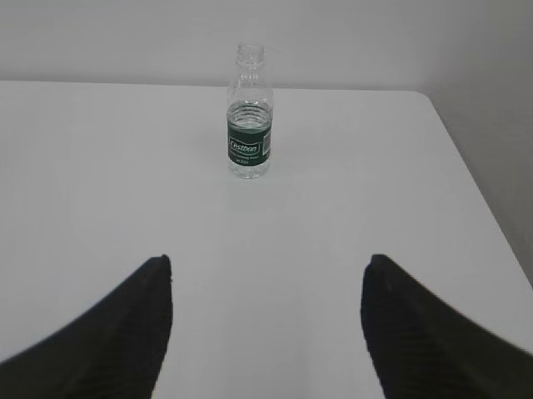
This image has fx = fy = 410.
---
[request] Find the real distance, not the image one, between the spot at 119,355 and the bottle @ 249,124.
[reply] ~43.2 cm
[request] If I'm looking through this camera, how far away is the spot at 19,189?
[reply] ~51.6 cm
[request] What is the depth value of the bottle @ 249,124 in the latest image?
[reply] ~50.0 cm
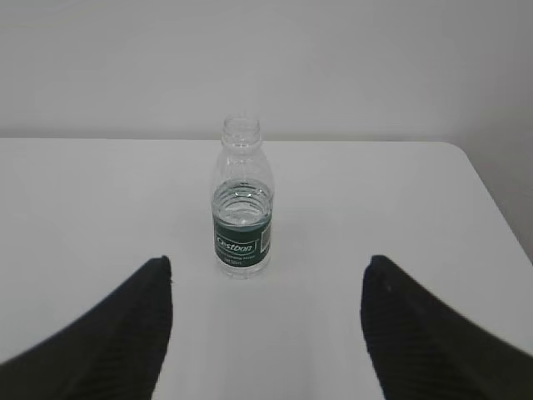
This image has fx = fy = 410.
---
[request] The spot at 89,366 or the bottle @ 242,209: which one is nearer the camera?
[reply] The spot at 89,366
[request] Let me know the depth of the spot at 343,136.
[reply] ~63.6 cm
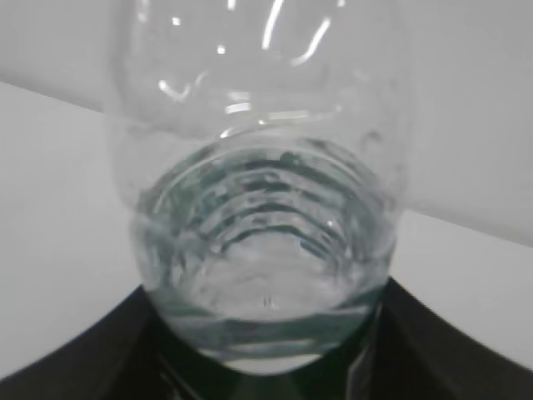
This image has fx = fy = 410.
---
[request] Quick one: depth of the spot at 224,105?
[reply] ~35.1 cm
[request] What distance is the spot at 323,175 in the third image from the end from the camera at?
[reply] ~57.5 cm
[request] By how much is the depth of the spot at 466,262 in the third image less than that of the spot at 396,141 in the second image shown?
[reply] 30.3 cm
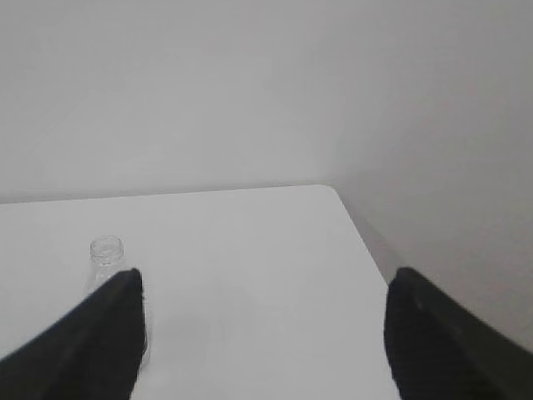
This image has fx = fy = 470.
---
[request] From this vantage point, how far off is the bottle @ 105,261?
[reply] ~44.6 cm
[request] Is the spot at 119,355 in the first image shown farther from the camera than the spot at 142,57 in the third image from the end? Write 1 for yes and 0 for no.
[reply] 0
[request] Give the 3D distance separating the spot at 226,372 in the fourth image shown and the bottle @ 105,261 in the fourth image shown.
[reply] ~18.3 cm
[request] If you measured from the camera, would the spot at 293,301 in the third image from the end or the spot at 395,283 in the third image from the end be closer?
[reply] The spot at 395,283 in the third image from the end
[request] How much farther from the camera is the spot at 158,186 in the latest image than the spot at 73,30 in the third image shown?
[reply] 36.3 cm
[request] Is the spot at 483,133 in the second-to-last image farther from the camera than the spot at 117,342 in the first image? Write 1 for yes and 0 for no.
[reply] 1
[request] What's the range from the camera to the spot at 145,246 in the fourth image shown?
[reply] ~68.3 cm
